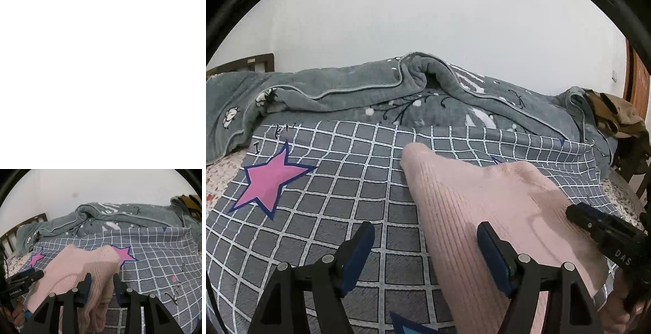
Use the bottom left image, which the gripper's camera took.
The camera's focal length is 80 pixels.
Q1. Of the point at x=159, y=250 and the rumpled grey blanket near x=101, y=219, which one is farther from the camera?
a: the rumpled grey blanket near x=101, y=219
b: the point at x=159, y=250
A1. a

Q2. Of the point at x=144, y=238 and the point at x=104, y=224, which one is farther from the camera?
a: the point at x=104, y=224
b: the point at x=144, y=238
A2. a

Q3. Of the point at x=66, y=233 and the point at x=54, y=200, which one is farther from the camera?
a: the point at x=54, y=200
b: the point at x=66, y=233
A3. a

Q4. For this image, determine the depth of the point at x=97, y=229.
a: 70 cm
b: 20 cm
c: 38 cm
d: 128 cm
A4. c

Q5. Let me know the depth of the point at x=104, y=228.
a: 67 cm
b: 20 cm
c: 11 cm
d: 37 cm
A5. d

